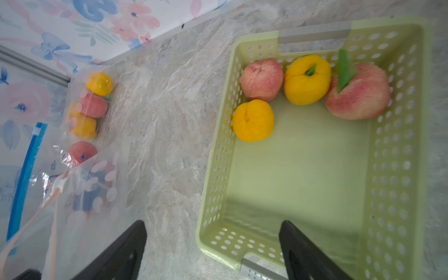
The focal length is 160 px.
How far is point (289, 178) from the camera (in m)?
0.260
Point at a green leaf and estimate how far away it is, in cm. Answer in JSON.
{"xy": [346, 71], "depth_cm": 20.6}
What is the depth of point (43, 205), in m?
0.312
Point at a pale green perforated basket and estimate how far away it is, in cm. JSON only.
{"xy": [335, 175], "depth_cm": 23.9}
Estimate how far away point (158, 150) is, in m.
0.374
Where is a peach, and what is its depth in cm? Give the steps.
Position in the image: (262, 77)
Opposite edges: (241, 76), (282, 82)
Size in the image = √((282 − 241)² + (82 − 76)²) = 41 px
Actual size ≈ 6.7 cm
Distance = focal length × actual size ÷ size in the image = 160 × 6.7 ÷ 41 = 26.1 cm
